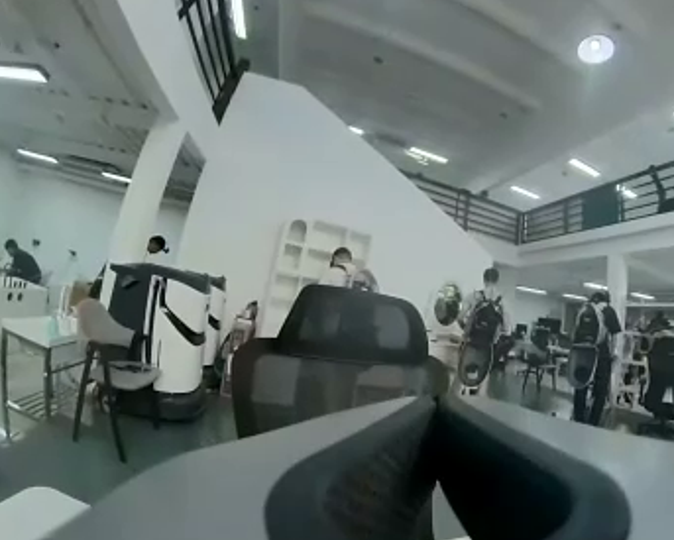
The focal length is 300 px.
the point at column 195, row 366 camera range - 2.23m
the point at column 213, row 2 to the point at column 329, row 101 dist - 5.05m
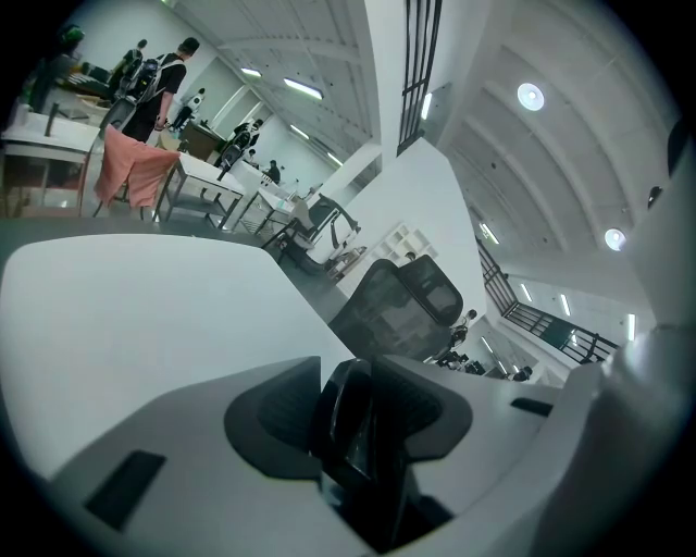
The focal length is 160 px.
the point at column 394, row 243 camera range - 3.26m
the point at column 274, row 296 to the point at column 245, row 229 dist - 2.30m
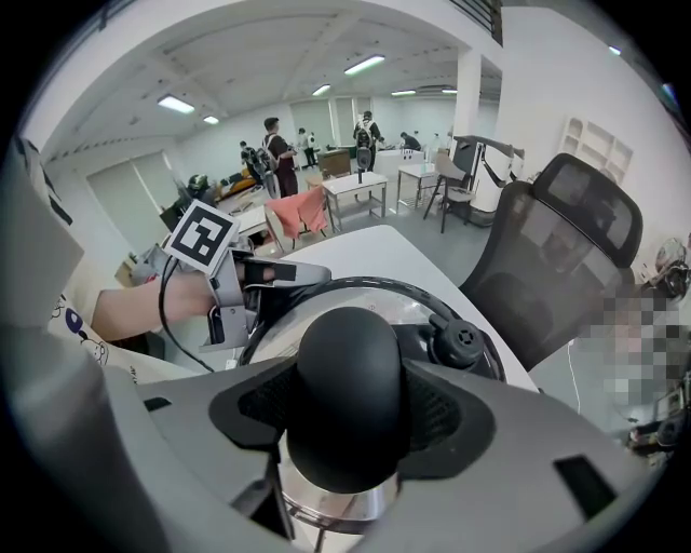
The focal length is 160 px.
the point at column 471, row 290 camera range - 0.57m
the point at column 441, row 185 to the point at column 251, row 213 dist - 2.18m
